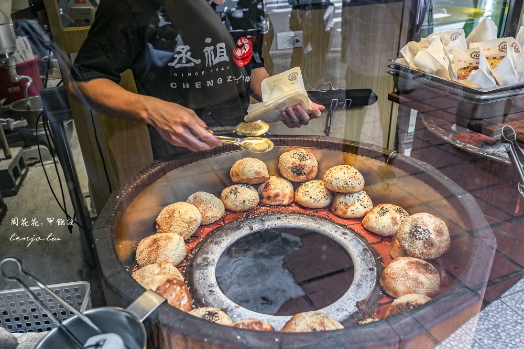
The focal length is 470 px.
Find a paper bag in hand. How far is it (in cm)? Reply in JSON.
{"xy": [279, 96], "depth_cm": 93.3}
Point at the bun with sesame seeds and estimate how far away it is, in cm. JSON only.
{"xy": [410, 277], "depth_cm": 75.1}
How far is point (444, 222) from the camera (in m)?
0.833
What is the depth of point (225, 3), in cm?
87.7
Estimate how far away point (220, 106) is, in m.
0.967
